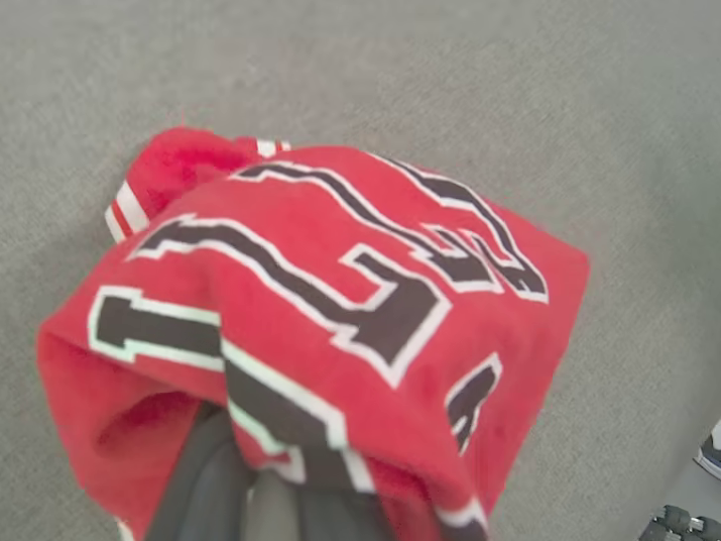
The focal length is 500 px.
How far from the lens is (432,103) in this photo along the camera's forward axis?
0.893 ft

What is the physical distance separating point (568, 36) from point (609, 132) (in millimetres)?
67

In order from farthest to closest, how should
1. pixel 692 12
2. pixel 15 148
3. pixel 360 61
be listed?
pixel 692 12
pixel 360 61
pixel 15 148

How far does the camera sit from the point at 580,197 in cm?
30.0

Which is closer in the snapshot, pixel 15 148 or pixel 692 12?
pixel 15 148

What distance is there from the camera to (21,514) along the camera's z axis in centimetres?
16.7

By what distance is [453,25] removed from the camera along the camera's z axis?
29.2 cm

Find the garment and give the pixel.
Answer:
(339, 283)

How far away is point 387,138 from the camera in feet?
0.84

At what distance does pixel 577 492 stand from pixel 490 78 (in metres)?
0.23

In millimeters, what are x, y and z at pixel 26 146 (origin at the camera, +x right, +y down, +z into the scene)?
(-145, -54, 194)

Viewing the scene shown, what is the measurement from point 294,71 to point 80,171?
0.383 feet

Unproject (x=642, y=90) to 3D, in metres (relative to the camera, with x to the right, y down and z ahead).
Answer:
(0.179, -0.116, 0.340)

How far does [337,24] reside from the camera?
263mm

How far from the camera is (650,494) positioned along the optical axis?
295mm

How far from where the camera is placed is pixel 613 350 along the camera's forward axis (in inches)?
11.57
